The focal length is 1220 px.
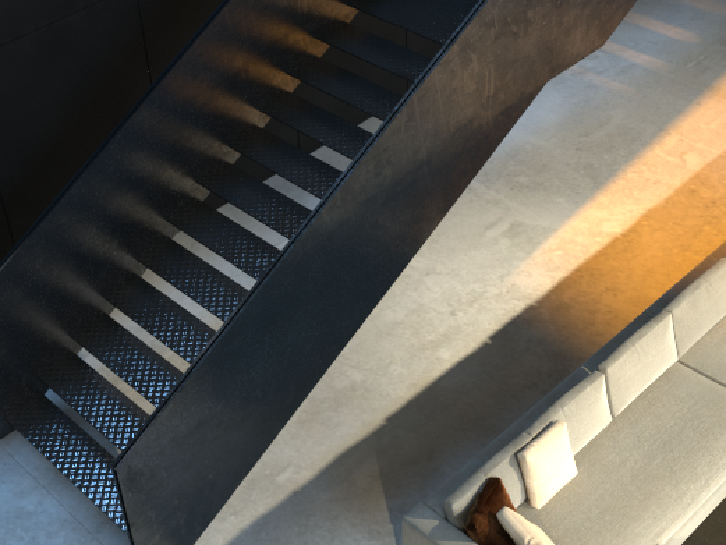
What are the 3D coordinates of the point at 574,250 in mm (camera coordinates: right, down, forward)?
(1657, -183, 9686)

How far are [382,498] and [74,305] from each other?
2456 mm

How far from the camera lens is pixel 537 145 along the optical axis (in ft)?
35.5

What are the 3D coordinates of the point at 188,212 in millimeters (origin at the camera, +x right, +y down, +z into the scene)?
(-1245, -430, 8682)

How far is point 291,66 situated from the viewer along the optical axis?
8865 millimetres

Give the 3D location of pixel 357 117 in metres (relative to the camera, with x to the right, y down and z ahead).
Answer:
(-0.05, -1.42, 11.12)

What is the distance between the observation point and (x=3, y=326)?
313 inches

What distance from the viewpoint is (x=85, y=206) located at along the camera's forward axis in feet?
26.3

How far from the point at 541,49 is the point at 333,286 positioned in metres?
2.11

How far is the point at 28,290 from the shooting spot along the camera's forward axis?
7.97 meters

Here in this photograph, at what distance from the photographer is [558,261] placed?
959 cm

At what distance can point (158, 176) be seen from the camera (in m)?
8.37

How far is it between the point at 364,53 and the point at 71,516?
12.3 ft

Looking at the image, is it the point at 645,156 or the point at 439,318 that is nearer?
the point at 439,318

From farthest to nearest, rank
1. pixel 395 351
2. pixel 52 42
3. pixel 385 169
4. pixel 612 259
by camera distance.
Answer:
pixel 612 259
pixel 395 351
pixel 52 42
pixel 385 169

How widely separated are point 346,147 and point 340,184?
1.38 metres

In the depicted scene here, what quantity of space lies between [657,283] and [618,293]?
0.32m

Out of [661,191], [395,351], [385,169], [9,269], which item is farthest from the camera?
[661,191]

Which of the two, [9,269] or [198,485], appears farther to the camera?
[9,269]

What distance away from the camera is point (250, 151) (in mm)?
8677

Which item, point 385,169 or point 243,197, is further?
point 243,197

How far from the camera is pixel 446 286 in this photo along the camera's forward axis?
371 inches

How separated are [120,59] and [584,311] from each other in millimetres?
3885
